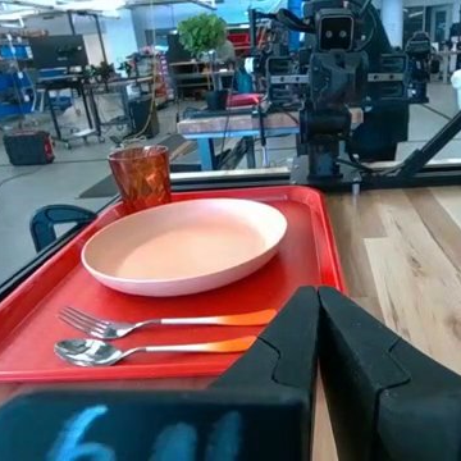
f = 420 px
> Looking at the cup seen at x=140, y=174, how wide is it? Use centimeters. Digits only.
8.0
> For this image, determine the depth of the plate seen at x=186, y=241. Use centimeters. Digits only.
57.9
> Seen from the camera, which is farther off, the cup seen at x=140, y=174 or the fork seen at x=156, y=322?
cup
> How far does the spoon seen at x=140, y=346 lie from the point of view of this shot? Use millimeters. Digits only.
378
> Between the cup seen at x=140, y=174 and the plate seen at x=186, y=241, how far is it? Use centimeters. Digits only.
13.0
